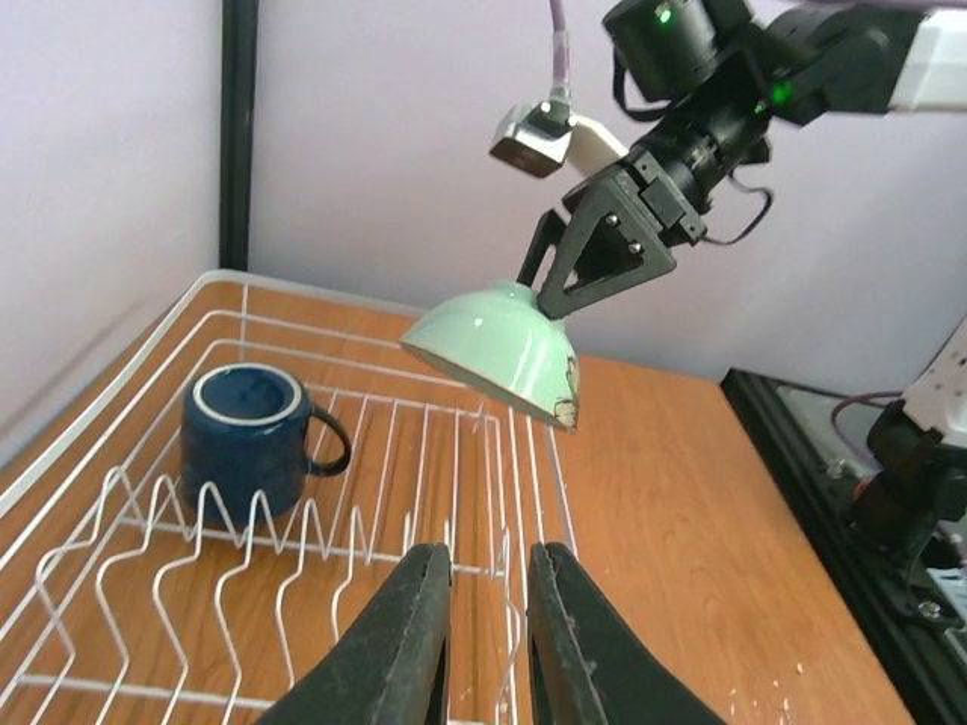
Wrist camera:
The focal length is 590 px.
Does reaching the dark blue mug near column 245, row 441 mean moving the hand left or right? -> Left.
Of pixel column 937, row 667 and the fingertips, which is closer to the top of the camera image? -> The fingertips.
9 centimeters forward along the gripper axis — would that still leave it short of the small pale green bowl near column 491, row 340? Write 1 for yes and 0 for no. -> 1
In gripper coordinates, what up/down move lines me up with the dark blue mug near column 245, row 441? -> 132 millimeters down.
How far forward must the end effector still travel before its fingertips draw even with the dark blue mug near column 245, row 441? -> Around 250 millimeters.
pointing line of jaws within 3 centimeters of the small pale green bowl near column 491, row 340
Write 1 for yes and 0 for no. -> 0
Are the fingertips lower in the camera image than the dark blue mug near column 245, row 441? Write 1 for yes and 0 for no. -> 1.
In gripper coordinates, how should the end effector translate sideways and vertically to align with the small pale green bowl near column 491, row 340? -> 3 millimeters to the right; 50 millimeters down.
